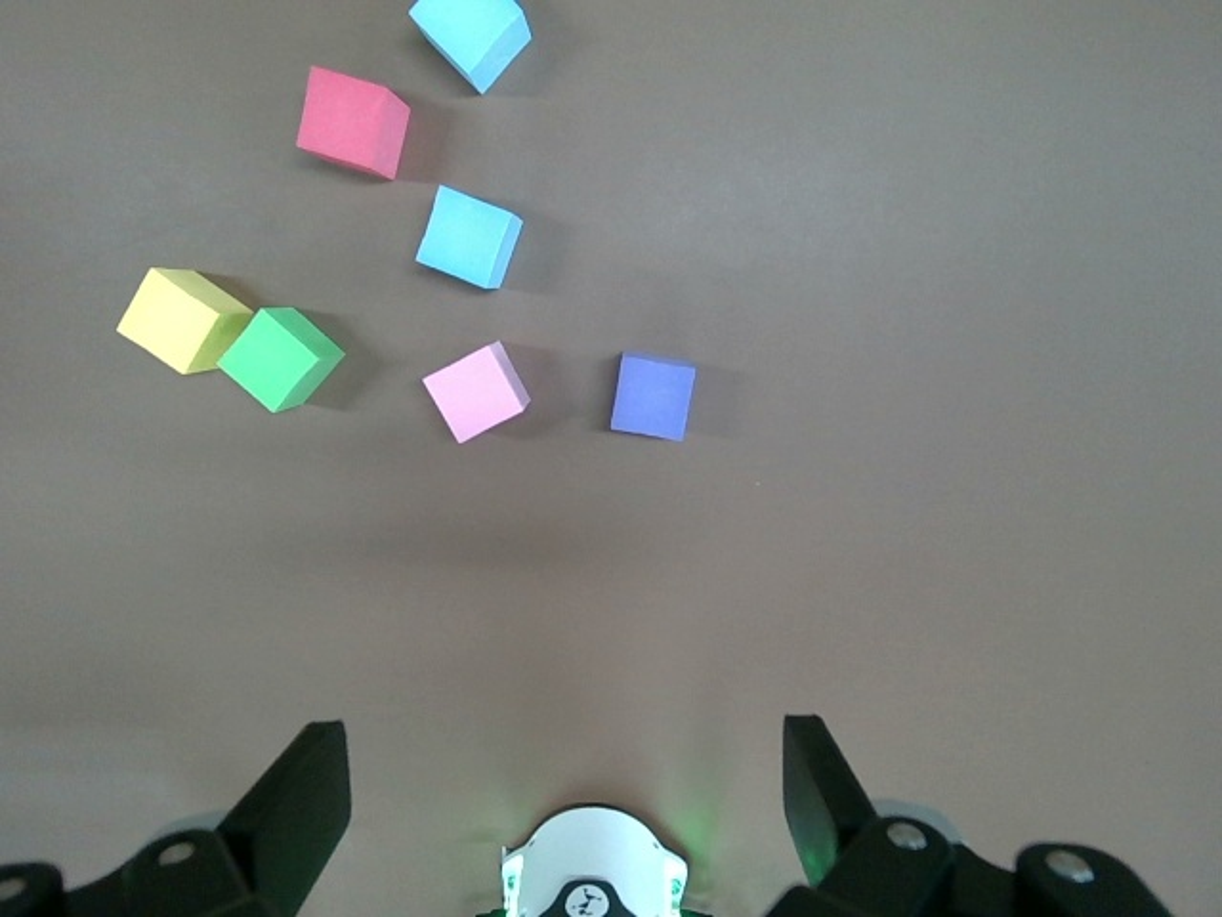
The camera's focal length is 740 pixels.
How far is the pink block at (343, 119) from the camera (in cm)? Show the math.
Actual size ~ 7.5 cm
Opposite edges: (305, 108), (404, 137)
Size in the image = sqrt((404 - 305)**2 + (137 - 108)**2) = 103 px
Depth = focal length * actual size / size in the image = 740 * 7.5 / 103 = 53.9 cm
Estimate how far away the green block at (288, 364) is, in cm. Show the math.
Actual size ~ 7.2 cm
Opposite edges: (246, 328), (316, 388)
Size in the image = sqrt((316 - 246)**2 + (388 - 328)**2) = 92 px
Depth = focal length * actual size / size in the image = 740 * 7.2 / 92 = 57.9 cm
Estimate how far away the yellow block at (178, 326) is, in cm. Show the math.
Actual size ~ 7.6 cm
Opposite edges: (159, 356), (208, 282)
Size in the image = sqrt((208 - 159)**2 + (356 - 282)**2) = 89 px
Depth = focal length * actual size / size in the image = 740 * 7.6 / 89 = 63.2 cm
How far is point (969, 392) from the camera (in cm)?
64.7
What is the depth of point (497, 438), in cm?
66.5
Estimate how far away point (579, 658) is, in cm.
71.0
